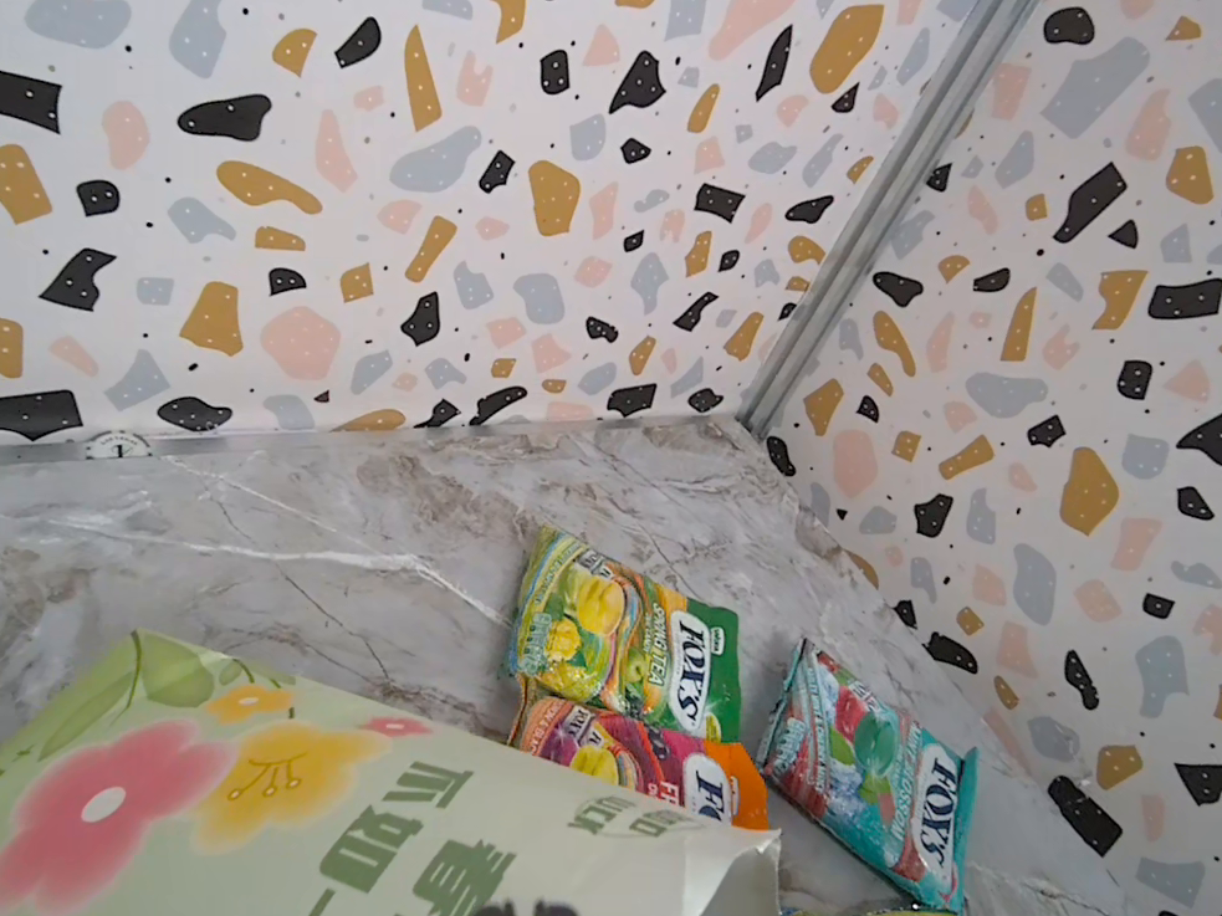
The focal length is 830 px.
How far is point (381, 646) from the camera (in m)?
0.504
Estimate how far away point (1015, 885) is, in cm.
55.6
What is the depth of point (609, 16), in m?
0.530
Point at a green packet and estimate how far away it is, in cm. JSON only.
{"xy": [613, 641], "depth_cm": 53.1}
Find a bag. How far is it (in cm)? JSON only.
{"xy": [863, 771], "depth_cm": 53.5}
